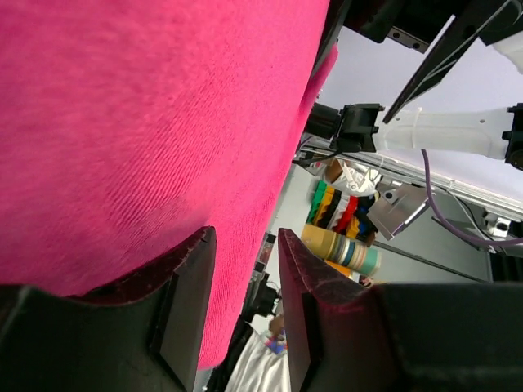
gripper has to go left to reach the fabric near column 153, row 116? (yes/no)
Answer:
yes
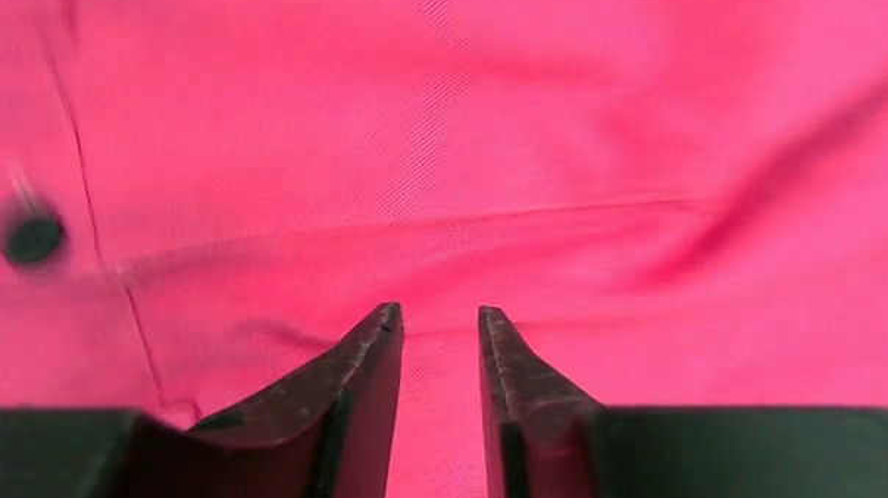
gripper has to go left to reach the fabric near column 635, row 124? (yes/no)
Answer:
no
